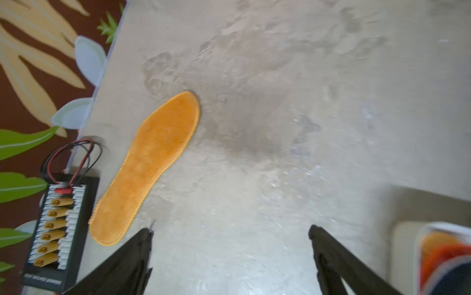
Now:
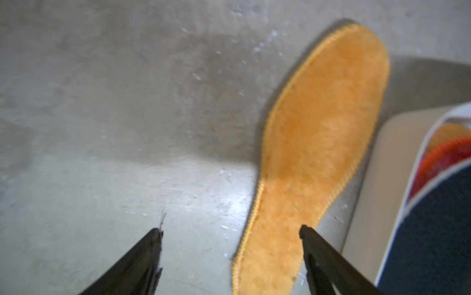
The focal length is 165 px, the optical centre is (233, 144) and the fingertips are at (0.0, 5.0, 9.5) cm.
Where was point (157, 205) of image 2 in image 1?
[237, 268]
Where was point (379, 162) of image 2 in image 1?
[398, 256]
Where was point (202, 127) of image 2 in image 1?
[274, 214]
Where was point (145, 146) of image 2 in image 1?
[236, 223]
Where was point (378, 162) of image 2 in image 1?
[397, 256]
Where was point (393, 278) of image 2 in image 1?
out of view
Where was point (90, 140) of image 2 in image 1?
[204, 214]
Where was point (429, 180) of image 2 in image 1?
[432, 271]
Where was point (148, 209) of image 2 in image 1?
[231, 270]
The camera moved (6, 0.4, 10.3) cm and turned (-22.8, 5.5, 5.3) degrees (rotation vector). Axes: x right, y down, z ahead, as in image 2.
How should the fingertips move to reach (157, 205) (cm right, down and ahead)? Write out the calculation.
In image 1: (237, 268)
Lens distortion: small
Without the rotation = (237, 268) rotated by (22.8, -5.5, -5.3) degrees = (228, 186)
Parallax in x = 228 - 157 = 71 px
Pixels from centre = 228 - 233 = -5 px
Depth = (focal length * move right - pixels from centre * move ahead) / parallax = (165 * 6 - (-5) * 10.3) / 71 = (990 - (-51.5)) / 71 = 1041.5 / 71 = 14.7 cm
Right of the camera ≈ -6.7 cm
Down from the camera ≈ 5.0 cm
Offset = (right, down, depth) - fingertips = (-6.7, 5.0, 14.7) - (0.0, 5.0, 9.5) = (-6.7, 0.0, 5.2) cm
Would closing now pinch that exact spot? no
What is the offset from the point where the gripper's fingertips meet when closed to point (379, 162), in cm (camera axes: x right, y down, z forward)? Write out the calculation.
In image 1: (398, 256)
Lens distortion: small, but non-square pixels can throw off triangulation
Depth ≈ 12.9 cm
Right of the camera = (x - centre x) * depth / focal length = (379 - 233) * 12.9 / 165 = 11.4 cm
Down from the camera = (y - centre y) * depth / focal length = (162 - 144) * 12.9 / 165 = 1.4 cm
Offset = (right, down, depth) - fingertips = (11.4, 1.4, 12.9) - (0.0, 5.0, 9.5) = (11.4, -3.6, 3.4) cm
Would closing now pinch that exact spot? no
